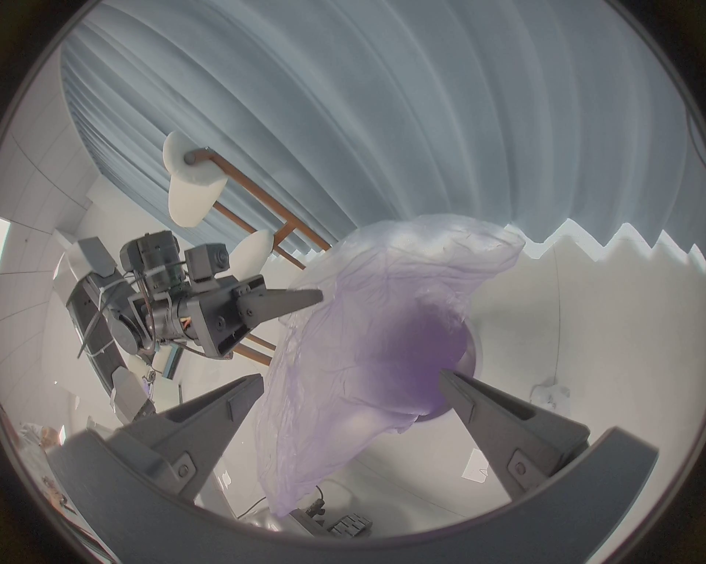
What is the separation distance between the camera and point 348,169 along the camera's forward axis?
532 millimetres

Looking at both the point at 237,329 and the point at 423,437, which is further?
the point at 423,437

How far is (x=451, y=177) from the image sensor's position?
0.42m

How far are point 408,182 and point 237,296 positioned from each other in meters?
0.49

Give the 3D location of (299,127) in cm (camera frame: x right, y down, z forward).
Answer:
(-14.1, -41.8, 41.2)

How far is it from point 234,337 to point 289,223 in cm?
44.1

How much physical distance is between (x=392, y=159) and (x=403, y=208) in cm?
14.5

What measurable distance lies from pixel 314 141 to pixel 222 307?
0.52 meters

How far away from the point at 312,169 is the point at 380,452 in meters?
0.82

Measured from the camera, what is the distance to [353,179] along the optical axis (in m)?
0.55

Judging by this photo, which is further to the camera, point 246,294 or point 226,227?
point 226,227

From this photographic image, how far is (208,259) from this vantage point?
0.489 feet

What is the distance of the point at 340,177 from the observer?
53.4 centimetres

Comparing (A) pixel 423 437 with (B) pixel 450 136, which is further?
(A) pixel 423 437

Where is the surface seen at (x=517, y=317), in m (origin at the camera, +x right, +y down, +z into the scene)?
(0.428, 0.087, 0.392)

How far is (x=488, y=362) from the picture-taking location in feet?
1.28

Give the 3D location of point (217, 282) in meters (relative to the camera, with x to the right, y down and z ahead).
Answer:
(-0.126, -0.001, 0.155)

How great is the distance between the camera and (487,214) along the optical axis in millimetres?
405

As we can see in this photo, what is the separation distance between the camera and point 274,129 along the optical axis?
390mm

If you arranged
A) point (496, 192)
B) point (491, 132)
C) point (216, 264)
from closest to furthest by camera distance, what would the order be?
point (216, 264), point (491, 132), point (496, 192)

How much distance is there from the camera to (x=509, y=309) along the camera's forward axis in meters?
0.41

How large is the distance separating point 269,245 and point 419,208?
0.44m

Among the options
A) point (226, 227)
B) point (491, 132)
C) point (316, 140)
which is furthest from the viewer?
point (226, 227)
